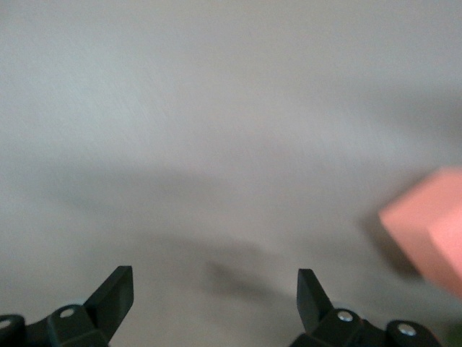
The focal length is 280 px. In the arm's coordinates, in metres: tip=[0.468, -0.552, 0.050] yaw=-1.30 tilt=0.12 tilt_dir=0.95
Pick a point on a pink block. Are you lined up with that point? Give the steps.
Pink block: at (422, 220)
Going straight down, the gripper lands at: (225, 254)
Gap right in the picture ≈ 0.122 m
Gap up in the picture ≈ 0.035 m
Picture right, in the arm's axes = (cos(yaw), sin(yaw)) = (cos(-1.30), sin(-1.30)) = (0.267, -0.964)
Picture up, in the arm's axes = (-sin(yaw), cos(yaw)) = (0.964, 0.267)
Move = gap right × picture right + gap up × picture up = 0.122 × (0.267, -0.964) + 0.035 × (0.964, 0.267) = (0.066, -0.108) m
Target = tip + move = (0.468, -0.552) + (0.066, -0.108) = (0.534, -0.660) m
Length of the move = √(0.066² + (-0.108)²) = 0.127 m
Lined up (within 0.02 m)? 0.127 ≥ 0.02, so no
